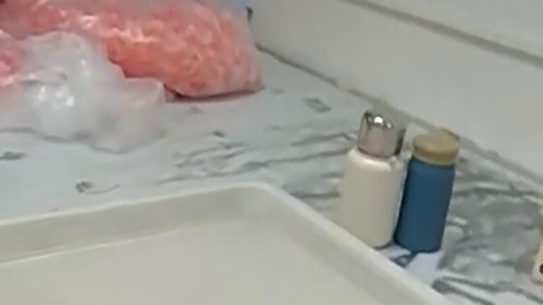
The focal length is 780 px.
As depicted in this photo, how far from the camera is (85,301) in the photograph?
0.89 metres

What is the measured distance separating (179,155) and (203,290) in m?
0.37

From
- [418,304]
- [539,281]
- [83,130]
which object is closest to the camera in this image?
[418,304]

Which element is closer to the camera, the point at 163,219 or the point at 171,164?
the point at 163,219

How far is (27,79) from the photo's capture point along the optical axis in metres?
1.29

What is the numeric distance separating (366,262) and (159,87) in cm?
57.2

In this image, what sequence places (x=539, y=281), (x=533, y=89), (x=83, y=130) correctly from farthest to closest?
(x=533, y=89)
(x=83, y=130)
(x=539, y=281)

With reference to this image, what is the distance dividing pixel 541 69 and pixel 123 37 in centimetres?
96.8

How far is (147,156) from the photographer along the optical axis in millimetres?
1276

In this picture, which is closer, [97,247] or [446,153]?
[97,247]

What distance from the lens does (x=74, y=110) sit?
125.0 centimetres

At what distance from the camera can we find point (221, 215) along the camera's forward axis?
100.9 cm

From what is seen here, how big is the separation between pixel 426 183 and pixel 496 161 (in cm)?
44.3

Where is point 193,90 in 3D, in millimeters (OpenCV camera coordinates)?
(-162, -130, 1643)

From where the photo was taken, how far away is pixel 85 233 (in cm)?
93.3

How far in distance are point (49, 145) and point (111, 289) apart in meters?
0.41

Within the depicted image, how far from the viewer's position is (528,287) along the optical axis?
3.341ft

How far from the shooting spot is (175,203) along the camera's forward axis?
0.99 m

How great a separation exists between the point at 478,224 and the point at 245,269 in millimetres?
411

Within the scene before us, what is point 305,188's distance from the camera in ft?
4.09

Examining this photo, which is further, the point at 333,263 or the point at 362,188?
the point at 362,188

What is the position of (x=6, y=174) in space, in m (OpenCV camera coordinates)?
(-0.403, 0.033, 1.210)

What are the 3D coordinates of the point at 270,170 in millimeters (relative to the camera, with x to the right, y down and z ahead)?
(-2, 29, 1276)
